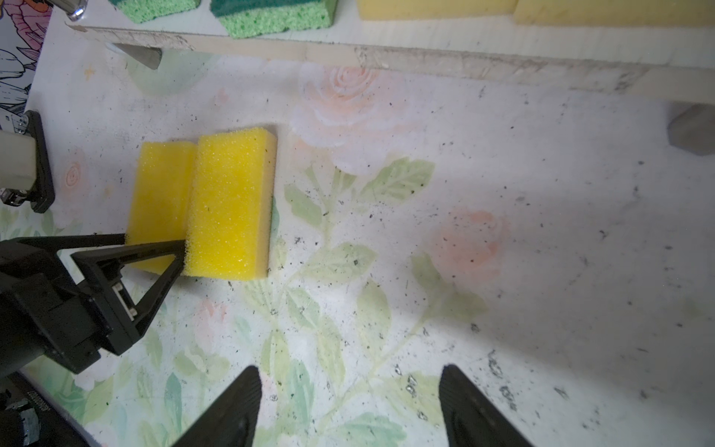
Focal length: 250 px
the depth move for the green sponge located at column 247, row 17 to reach the yellow sponge located at column 232, row 193, relative to the camera, is farther
Toward the yellow sponge located at column 232, row 193, the green sponge located at column 247, row 17 must move in the image in this vertical direction: down.
